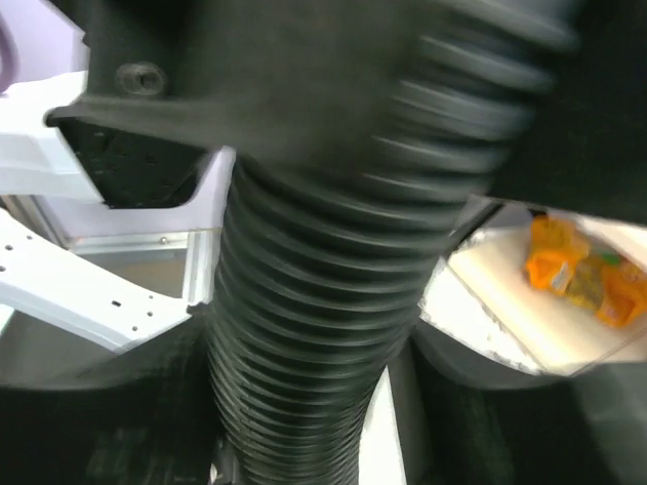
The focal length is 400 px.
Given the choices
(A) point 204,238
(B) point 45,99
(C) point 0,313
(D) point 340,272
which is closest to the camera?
(D) point 340,272

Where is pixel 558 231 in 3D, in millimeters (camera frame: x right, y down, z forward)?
(344, -17, 584)

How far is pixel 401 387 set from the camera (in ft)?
0.278

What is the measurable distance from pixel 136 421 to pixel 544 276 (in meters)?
0.612

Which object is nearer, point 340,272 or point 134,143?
point 340,272

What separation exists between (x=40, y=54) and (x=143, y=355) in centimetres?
50.7

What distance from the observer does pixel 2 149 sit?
21.1 centimetres

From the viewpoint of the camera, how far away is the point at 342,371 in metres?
0.072

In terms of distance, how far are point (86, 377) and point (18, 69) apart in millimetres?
537

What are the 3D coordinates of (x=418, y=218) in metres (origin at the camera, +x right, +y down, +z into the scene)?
(0.013, -0.003, 0.054)

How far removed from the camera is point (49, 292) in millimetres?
328

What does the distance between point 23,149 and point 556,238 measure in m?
0.619

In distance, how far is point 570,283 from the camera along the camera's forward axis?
0.555 metres

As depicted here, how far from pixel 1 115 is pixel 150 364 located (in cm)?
20.4

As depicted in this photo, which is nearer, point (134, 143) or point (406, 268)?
point (406, 268)

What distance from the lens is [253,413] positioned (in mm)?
82

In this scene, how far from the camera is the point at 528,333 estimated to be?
21.22 inches

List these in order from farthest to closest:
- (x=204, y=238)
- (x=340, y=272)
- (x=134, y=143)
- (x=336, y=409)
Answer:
1. (x=204, y=238)
2. (x=134, y=143)
3. (x=336, y=409)
4. (x=340, y=272)

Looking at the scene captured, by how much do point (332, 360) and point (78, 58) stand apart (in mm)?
523

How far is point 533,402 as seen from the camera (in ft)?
0.125

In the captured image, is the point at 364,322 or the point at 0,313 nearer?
the point at 364,322

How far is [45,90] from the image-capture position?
8.65 inches

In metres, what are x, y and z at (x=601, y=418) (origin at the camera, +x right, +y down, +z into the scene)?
(0.022, 0.014, 0.031)
